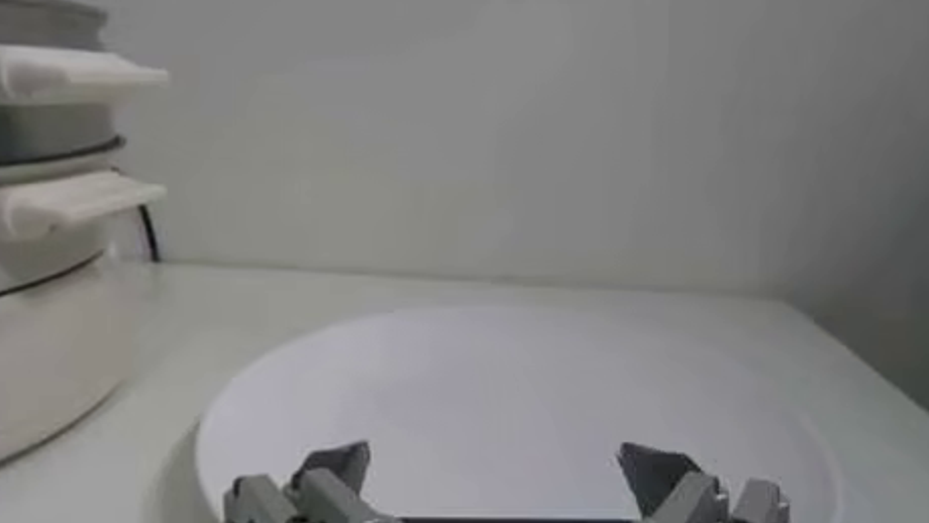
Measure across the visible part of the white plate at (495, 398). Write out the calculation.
True size ≈ 31.0 cm
Edges: (224, 391), (832, 464)
Apparent size = √((832 − 224)² + (464 − 391)²) = 612 px
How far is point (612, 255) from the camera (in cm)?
63.4
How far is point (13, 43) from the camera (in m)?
0.29
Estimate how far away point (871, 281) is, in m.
0.62
